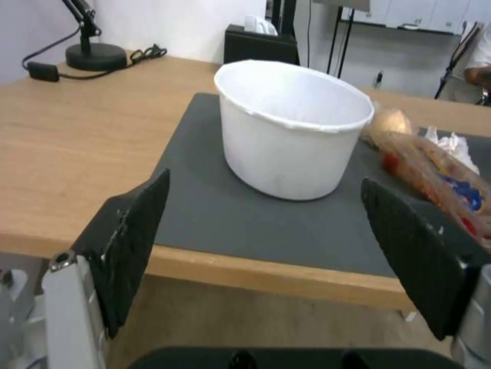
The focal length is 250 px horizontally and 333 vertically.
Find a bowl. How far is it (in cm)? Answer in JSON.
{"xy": [292, 128], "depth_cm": 28.0}
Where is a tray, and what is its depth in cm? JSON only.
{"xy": [440, 179], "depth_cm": 36.0}
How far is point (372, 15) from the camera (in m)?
2.58
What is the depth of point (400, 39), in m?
2.80
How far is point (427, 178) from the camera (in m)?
0.36
